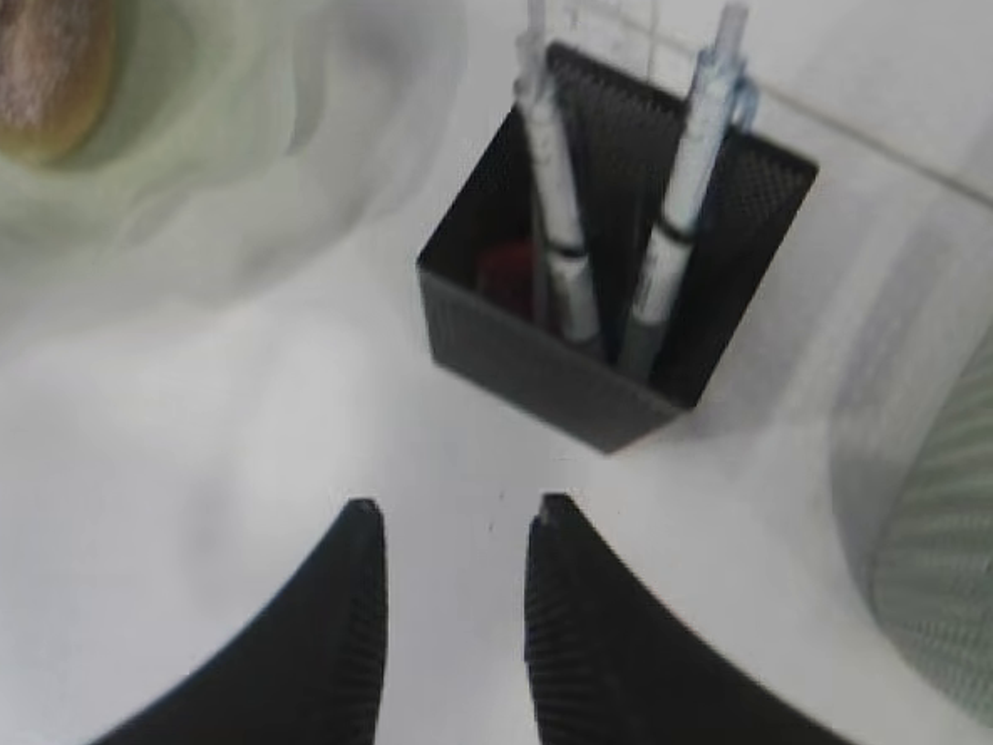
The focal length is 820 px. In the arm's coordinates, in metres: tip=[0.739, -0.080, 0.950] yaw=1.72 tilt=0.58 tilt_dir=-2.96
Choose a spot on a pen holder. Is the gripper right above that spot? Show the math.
Pen holder: at (617, 305)
Where the gripper would land: (453, 493)
Offset right in the picture ≈ 0.054 m
Offset up in the picture ≈ 0.062 m
Picture right, in the arm's axes = (cos(yaw), sin(yaw)) = (cos(1.72), sin(1.72)) = (-0.149, 0.989)
Picture up, in the arm's axes = (-sin(yaw), cos(yaw)) = (-0.989, -0.149)
Move = offset right * picture right + offset up * picture up = 0.054 * (-0.149, 0.989) + 0.062 * (-0.989, -0.149) = (-0.069, 0.044) m
New position = tip + move = (0.739, -0.080) + (-0.069, 0.044) = (0.670, -0.036) m
Length of the move = sqrt((-0.069)^2 + 0.044^2) = 0.082 m
Lined up (within 0.02 m)? 0.082 >= 0.02, so no
